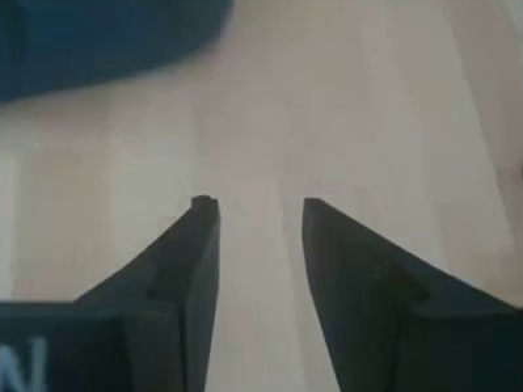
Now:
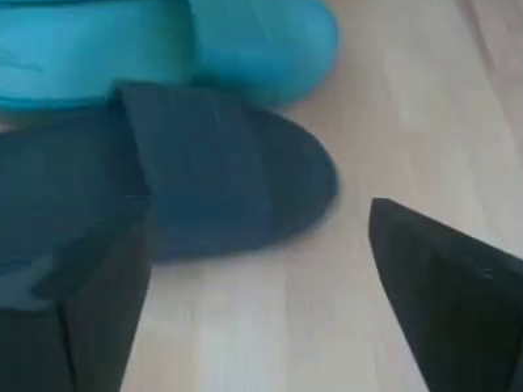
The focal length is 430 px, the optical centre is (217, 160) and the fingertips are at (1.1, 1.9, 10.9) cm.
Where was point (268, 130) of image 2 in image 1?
out of view
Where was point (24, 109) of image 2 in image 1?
out of view
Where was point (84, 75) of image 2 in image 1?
out of view
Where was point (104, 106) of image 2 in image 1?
out of view
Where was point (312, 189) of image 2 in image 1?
[207, 10]
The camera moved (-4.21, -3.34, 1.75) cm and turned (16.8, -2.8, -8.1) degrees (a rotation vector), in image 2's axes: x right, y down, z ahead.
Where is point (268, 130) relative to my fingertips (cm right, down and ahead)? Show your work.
Match in image 1: out of view, so can't triangulate
Estimated depth ≈ 25.5 cm
Right of the camera = (x - centre x) * depth / focal length = (268 - 217) * 25.5 / 430 = 3.0 cm
Down from the camera = (y - centre y) * depth / focal length = (130 - 160) * 25.5 / 430 = -1.8 cm
Offset = (right, down, depth) - fingertips = (3.0, -1.8, 25.5) - (1.1, 1.9, 10.9) = (1.9, -3.7, 14.6) cm
Is that point where the fingertips would close? no
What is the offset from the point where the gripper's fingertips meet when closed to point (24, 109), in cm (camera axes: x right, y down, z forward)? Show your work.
Match in image 1: out of view, so can't triangulate
Estimated depth ≈ 24.5 cm
Right of the camera = (x - centre x) * depth / focal length = (24 - 217) * 24.5 / 430 = -11.0 cm
Down from the camera = (y - centre y) * depth / focal length = (109 - 160) * 24.5 / 430 = -2.9 cm
Offset = (right, down, depth) - fingertips = (-11.0, -2.9, 24.5) - (1.1, 1.9, 10.9) = (-12.1, -4.8, 13.6) cm
Is that point where the fingertips would close? no
